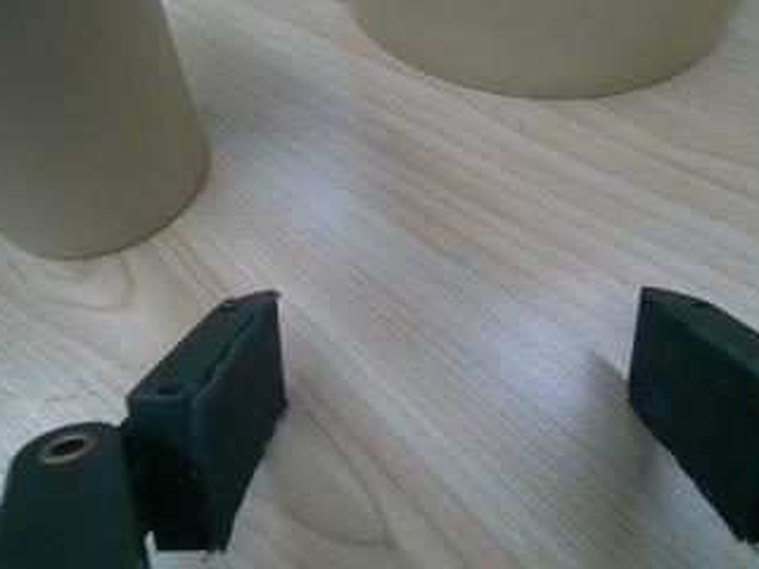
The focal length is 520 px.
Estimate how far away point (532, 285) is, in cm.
11.7
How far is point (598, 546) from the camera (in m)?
0.090
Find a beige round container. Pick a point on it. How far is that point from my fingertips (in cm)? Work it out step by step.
Where the fingertips would meet: pixel (454, 324), depth ~ 11.2 cm
Beige round container: pixel (532, 48), depth ~ 13.3 cm
Forward = object depth - fingertip depth = 13.3 - 11.2 = 2.1 cm
Right of the fingertips ~ 2.2 cm
Down from the fingertips ~ -7.0 cm
Straight-line distance = sqrt(forward**2 + right**2 + down**2) = sqrt(2.1**2 + 2.2**2 + (-7.0)**2) = 7.6 cm
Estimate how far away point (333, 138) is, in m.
0.139
